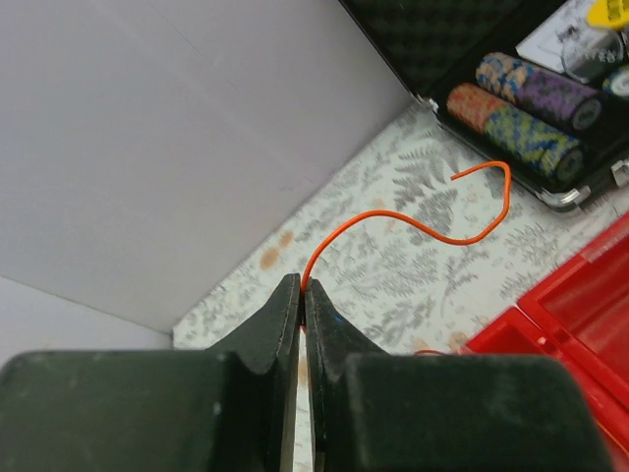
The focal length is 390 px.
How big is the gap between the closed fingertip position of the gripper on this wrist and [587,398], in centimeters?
17.4

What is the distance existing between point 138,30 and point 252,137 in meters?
0.174

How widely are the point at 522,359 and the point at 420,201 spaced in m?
0.435

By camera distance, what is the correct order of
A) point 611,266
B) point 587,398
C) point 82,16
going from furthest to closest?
point 82,16 > point 611,266 > point 587,398

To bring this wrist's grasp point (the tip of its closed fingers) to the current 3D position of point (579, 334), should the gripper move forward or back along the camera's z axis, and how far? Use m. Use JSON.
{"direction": "forward", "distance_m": 0.118}

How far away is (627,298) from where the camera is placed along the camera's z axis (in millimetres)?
268

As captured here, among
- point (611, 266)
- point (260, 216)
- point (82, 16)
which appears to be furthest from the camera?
point (260, 216)

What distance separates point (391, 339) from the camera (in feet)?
1.274

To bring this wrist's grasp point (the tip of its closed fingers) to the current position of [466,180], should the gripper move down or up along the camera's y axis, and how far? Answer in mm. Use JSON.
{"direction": "up", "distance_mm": 83}

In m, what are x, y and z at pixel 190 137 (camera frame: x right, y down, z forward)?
(-0.147, -0.129, 0.486)

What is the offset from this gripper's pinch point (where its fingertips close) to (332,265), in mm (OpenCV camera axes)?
(35, 16, 345)

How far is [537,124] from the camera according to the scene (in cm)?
34.1

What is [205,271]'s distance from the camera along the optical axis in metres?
0.634

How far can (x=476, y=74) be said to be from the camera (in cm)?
43.4

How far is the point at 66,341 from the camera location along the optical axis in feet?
1.781

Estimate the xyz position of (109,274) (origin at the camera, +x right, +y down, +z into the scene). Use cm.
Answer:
(-29.9, 5.3, 58.2)

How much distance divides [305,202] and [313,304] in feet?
1.634

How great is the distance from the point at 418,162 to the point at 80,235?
18.22 inches

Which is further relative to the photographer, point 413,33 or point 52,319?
point 52,319

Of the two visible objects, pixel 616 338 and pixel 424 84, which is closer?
pixel 616 338

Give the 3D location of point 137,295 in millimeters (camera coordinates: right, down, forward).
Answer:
(-276, 91, 623)

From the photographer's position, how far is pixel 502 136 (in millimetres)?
363

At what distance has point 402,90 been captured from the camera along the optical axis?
0.530 meters

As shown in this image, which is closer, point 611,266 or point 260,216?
point 611,266

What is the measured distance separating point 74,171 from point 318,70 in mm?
328

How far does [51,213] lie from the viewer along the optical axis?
19.50 inches

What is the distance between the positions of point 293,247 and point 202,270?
167 millimetres
